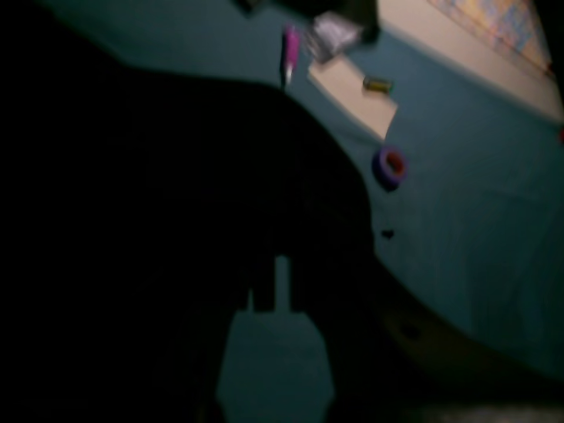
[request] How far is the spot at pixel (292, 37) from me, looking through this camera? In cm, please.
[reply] 40.6 cm
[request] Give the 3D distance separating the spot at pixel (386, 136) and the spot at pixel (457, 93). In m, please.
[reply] 0.256 m
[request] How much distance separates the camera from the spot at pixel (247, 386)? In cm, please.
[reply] 26.7 cm
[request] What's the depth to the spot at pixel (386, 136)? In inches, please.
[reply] 17.8 in
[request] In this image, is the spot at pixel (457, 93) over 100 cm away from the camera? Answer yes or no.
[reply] No
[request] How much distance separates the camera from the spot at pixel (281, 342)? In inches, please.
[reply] 11.5 in
